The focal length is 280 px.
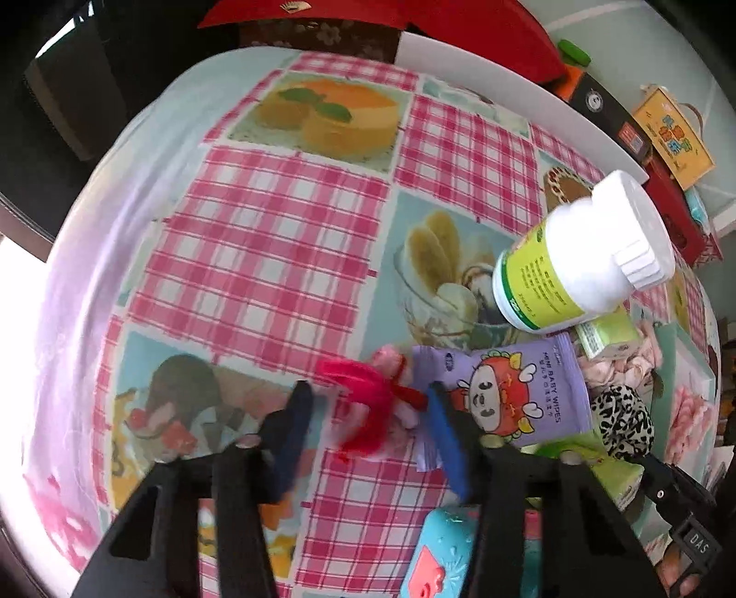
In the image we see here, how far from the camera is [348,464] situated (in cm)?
12.4

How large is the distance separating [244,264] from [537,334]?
0.17 metres

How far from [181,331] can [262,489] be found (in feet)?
0.31

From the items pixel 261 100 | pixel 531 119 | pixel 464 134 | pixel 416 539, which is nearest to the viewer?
pixel 416 539

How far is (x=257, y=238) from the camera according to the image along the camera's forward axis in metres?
0.14

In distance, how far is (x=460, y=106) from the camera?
197 millimetres

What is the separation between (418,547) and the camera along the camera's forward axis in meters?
0.11

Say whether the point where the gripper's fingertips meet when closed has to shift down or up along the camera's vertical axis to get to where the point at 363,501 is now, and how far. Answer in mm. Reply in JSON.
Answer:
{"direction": "down", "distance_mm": 58}

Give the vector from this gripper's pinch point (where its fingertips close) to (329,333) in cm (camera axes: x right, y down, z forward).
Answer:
(-1.8, -2.7, 0.7)

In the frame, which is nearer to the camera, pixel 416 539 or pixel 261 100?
pixel 416 539

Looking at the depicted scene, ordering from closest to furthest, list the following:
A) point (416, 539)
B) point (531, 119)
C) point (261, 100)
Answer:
point (416, 539), point (261, 100), point (531, 119)

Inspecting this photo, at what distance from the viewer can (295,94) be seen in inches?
6.72

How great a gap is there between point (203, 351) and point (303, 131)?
15.5cm

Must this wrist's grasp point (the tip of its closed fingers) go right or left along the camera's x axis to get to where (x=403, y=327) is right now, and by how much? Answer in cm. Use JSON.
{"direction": "right", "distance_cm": 1.9}

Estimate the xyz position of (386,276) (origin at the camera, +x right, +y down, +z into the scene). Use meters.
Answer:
(0.010, -0.021, 0.149)

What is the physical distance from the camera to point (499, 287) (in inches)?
5.80

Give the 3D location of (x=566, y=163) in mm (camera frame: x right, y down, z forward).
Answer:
(208, -159, 206)

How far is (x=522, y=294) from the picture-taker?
5.07 inches

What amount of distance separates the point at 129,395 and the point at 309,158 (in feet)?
0.57

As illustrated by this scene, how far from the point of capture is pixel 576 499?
4.7cm

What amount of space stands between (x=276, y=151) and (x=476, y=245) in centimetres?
14.2

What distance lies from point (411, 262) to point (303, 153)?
9.9 cm

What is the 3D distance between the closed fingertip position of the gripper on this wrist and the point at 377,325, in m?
0.03

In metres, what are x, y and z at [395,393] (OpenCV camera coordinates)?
(0.012, 0.032, 0.116)

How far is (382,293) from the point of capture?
0.15m

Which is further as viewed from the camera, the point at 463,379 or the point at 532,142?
the point at 532,142
